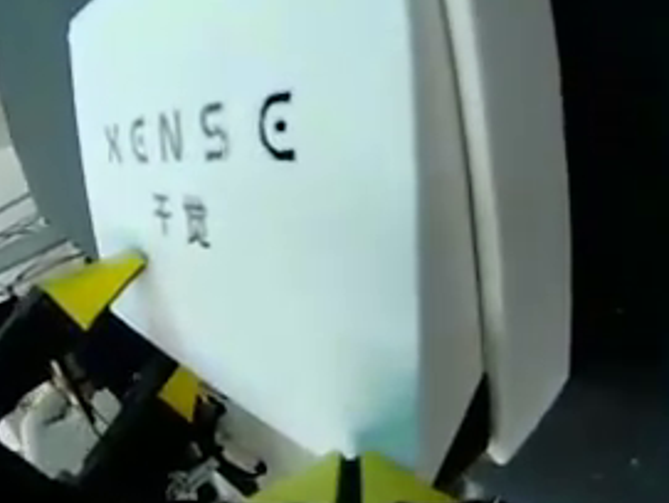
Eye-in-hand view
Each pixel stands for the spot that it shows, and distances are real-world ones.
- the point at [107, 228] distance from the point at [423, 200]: 0.168m
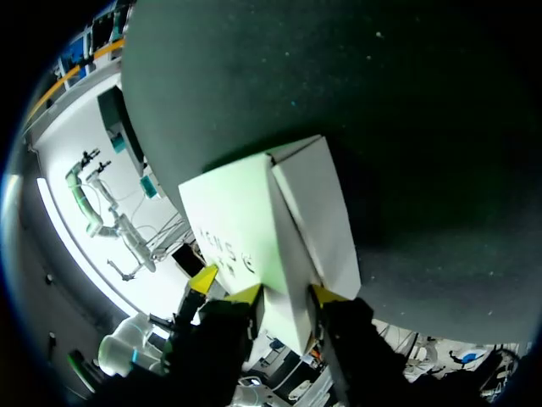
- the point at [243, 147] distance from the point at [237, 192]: 0.063m
